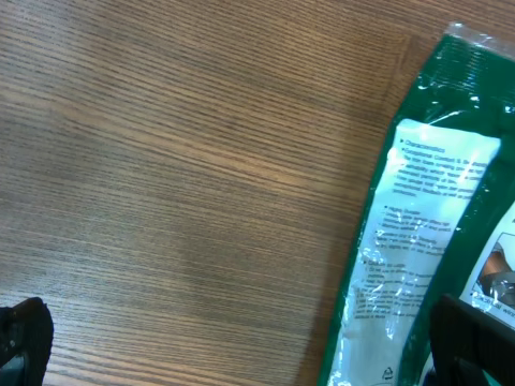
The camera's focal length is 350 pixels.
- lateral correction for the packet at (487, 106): right
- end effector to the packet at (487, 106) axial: 11.7cm
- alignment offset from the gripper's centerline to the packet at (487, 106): right: 12.9cm, up: 3.3cm
